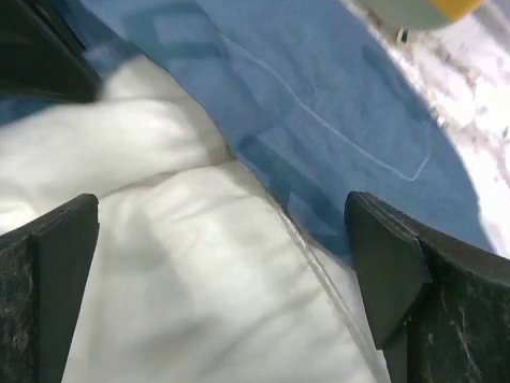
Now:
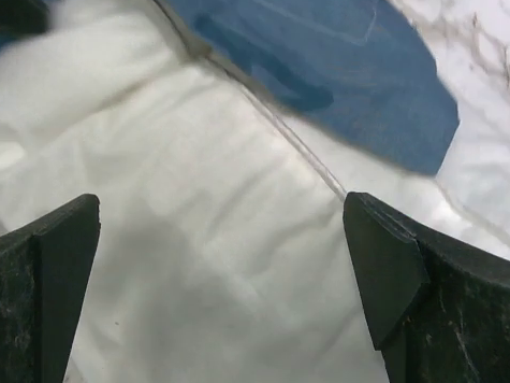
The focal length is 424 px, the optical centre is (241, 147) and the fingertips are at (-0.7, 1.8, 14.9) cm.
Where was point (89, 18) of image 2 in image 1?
[136, 100]
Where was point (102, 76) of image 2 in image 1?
[132, 158]
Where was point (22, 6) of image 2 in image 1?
[75, 77]
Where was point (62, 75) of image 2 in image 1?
[93, 149]
